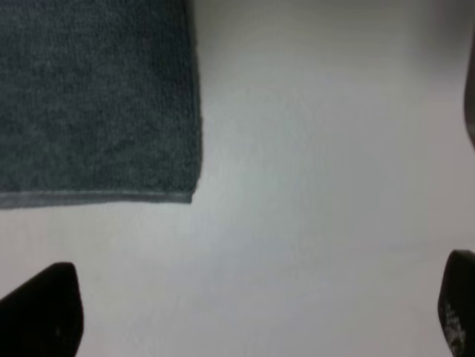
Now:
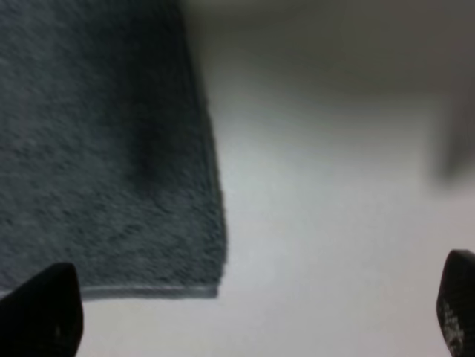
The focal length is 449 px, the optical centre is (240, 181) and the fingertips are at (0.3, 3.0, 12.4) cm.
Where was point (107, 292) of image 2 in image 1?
[100, 196]
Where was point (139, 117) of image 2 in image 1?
[140, 49]
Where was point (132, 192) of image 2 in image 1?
[129, 112]
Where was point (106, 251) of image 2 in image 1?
[102, 160]
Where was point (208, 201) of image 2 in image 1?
[191, 123]
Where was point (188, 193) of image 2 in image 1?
[176, 115]
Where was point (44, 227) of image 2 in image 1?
[49, 137]
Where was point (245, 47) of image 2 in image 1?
out of view
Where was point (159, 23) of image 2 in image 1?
out of view
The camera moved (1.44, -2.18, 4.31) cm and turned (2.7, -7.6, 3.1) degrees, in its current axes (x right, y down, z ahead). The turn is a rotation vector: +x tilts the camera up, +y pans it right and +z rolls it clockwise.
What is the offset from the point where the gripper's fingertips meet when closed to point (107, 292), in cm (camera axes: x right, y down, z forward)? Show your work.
Match in image 1: (100, 196)
Lens distortion: small
Without the rotation = (100, 196) rotated by (-2.7, 7.6, -3.1) degrees = (164, 222)
Parallax in y = 222 - 292 = -70 px
Pixels from centre = 222 - 181 = 41 px
Depth = (focal length × move down - pixels from centre × move ahead) / parallax = (449 × (-2.18) - 41 × 4.31) / (-70) = (-978.82 - 176.71) / (-70) = -1155.53 / (-70) = 16.5 cm
Right of the camera = (x - centre x) × depth / focal length = (107 - 240) × 16.5 / 449 = -4.9 cm
Down from the camera = (y - centre y) × depth / focal length = (292 - 181) × 16.5 / 449 = 4.1 cm
From the fingertips = (right, down, depth) - fingertips = (-4.9, 4.1, 16.5) - (0.3, 3.0, 12.4) = (-5.2, 1.1, 4.1) cm
If I closed now, would that point be between the fingertips? no
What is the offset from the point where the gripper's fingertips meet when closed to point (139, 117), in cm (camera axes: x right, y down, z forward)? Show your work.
Match in image 1: (140, 49)
Lens distortion: small
Without the rotation = (140, 49) rotated by (-2.7, 7.6, -3.1) degrees = (196, 78)
Parallax in x = 196 - 139 = 57 px
Pixels from centre = 196 - 240 = -44 px
Depth = (focal length × move right - pixels from centre × move ahead) / parallax = (449 × 1.44 - (-44) × 4.31) / 57 = (646.56 - (-189.64)) / 57 = 836.2 / 57 = 14.7 cm
Right of the camera = (x - centre x) × depth / focal length = (139 - 240) × 14.7 / 449 = -3.3 cm
Down from the camera = (y - centre y) × depth / focal length = (117 - 181) × 14.7 / 449 = -2.1 cm
From the fingertips = (right, down, depth) - fingertips = (-3.3, -2.1, 14.7) - (0.3, 3.0, 12.4) = (-3.6, -5.1, 2.3) cm
If I closed now, would that point be between the fingertips? no
